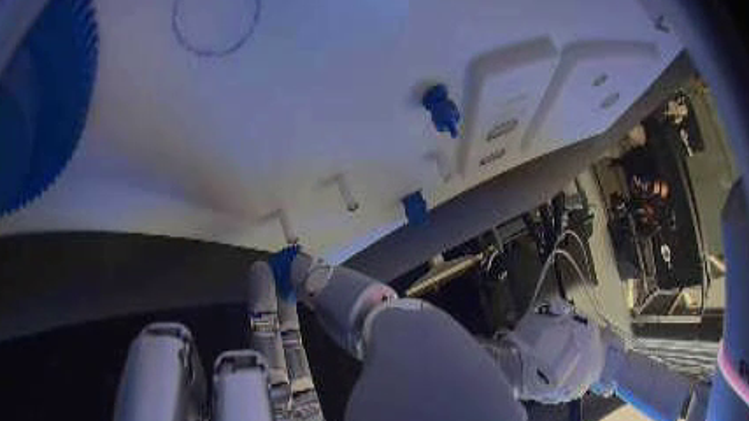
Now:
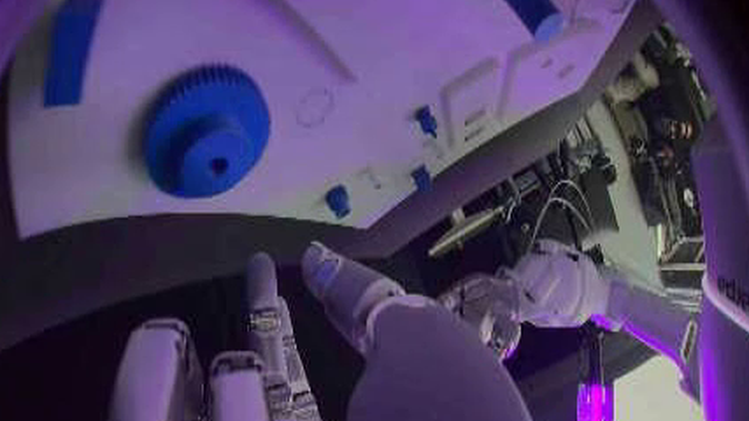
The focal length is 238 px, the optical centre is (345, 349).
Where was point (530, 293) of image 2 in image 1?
[545, 371]
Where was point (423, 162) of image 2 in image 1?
[422, 186]
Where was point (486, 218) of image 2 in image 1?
[464, 264]
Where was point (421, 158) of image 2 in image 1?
[421, 177]
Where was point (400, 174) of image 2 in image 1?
[390, 197]
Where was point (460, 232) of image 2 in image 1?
[437, 276]
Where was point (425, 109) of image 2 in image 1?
[441, 89]
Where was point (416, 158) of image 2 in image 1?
[415, 175]
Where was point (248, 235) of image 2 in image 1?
[155, 261]
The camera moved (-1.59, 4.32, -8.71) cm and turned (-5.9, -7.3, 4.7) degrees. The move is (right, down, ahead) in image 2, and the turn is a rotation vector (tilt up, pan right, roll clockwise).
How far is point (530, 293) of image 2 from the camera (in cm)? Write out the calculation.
Same point in image 1: (545, 371)
Lens distortion: too large to triangulate
Estimated depth ~ 25.2 cm
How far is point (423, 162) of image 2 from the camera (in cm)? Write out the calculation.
Same point in image 1: (422, 186)
Lens distortion: too large to triangulate
Estimated depth ~ 25.3 cm
